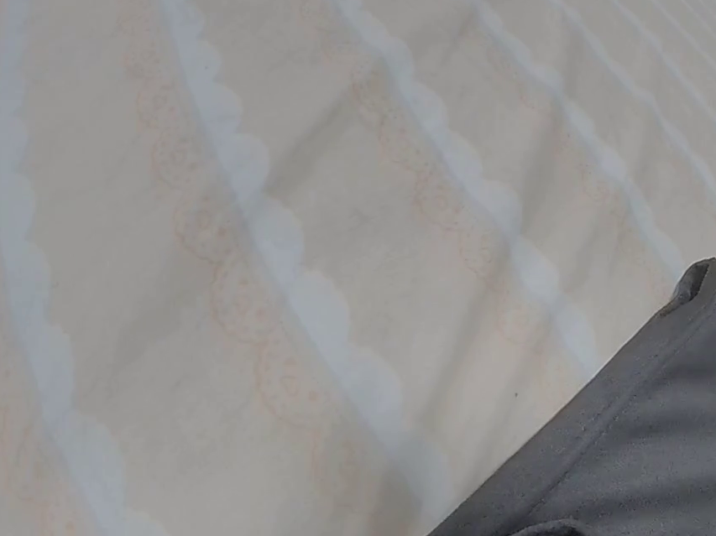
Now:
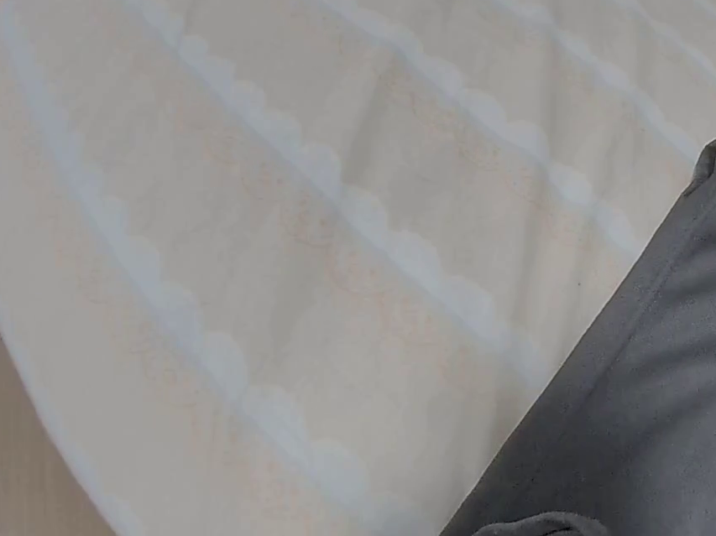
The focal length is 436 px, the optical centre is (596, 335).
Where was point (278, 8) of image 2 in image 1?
out of view
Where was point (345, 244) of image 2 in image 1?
[239, 267]
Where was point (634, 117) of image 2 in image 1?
[624, 213]
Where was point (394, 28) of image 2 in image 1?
[392, 41]
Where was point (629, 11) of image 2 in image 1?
[643, 104]
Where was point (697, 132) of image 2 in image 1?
[686, 246]
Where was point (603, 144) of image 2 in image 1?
[582, 234]
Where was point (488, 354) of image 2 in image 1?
[377, 459]
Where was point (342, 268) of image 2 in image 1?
[226, 296]
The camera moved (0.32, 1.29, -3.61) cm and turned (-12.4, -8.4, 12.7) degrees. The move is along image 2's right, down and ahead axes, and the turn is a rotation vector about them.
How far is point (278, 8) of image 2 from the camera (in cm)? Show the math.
Same point in image 1: out of view, so can't triangulate
Depth by eye ≈ 16.3 cm
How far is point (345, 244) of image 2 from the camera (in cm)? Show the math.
Same point in image 1: (239, 267)
Lens distortion: too large to triangulate
Depth by eye ≈ 15.2 cm
